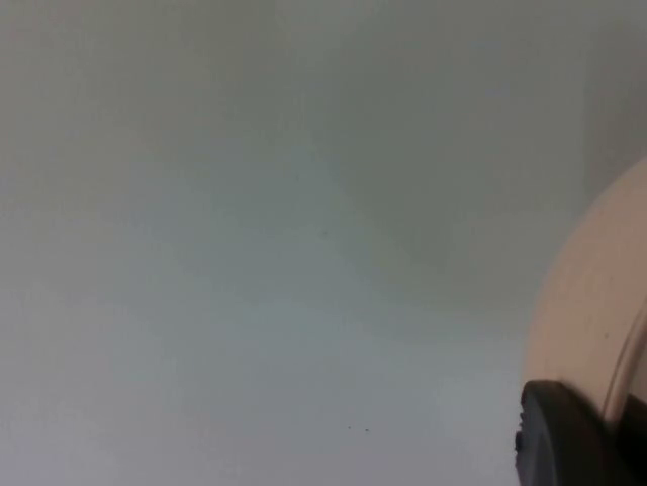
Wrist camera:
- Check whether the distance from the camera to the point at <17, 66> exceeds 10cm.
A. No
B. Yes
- B
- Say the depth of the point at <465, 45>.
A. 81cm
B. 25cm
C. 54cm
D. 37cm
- B
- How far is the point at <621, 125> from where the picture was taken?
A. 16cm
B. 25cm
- B
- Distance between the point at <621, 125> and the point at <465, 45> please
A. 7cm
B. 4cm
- A
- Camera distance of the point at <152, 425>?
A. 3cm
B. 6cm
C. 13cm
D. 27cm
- D
